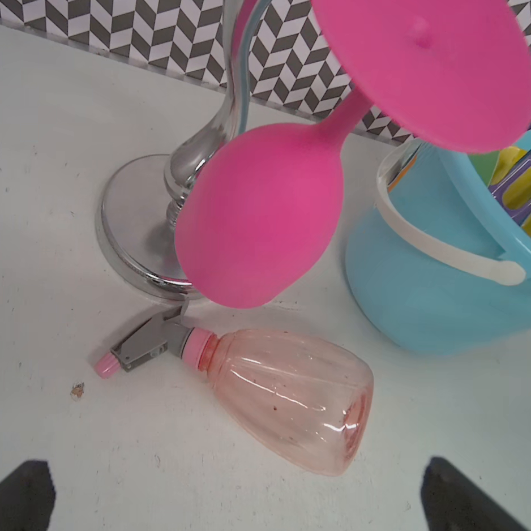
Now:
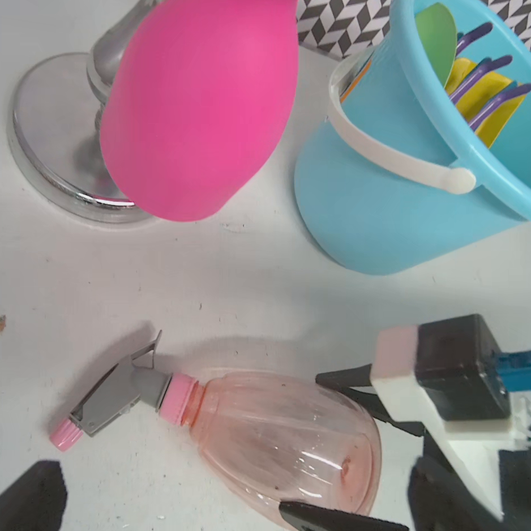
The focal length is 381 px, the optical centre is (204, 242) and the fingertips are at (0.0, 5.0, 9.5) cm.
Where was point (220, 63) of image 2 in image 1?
[275, 191]
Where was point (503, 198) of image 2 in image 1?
out of view
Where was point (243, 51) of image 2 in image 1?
[296, 188]
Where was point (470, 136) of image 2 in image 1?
[517, 231]
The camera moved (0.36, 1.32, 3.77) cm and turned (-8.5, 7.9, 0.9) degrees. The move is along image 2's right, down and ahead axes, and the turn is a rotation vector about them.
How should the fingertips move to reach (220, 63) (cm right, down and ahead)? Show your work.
Same point in image 1: (275, 191)
Lens distortion: small, but non-square pixels can throw off triangulation
Depth by eye ≈ 13.6 cm
Right of the camera ≈ 0.6 cm
Down from the camera ≈ -6.0 cm
Offset = (right, down, depth) - fingertips = (0.6, -6.0, 13.6) - (0.0, 5.0, 9.5) = (0.6, -11.0, 4.1) cm
Between the fingers? no
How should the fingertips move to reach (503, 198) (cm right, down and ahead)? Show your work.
Same point in image 1: out of view, so can't triangulate
Depth by eye ≈ 25.0 cm
Right of the camera = (x - centre x) × depth / focal length = (503 - 204) × 25.0 / 381 = 19.6 cm
Down from the camera = (y - centre y) × depth / focal length = (198 - 242) × 25.0 / 381 = -2.9 cm
Offset = (right, down, depth) - fingertips = (19.6, -2.9, 25.0) - (0.0, 5.0, 9.5) = (19.6, -7.9, 15.5) cm
Between the fingers? no
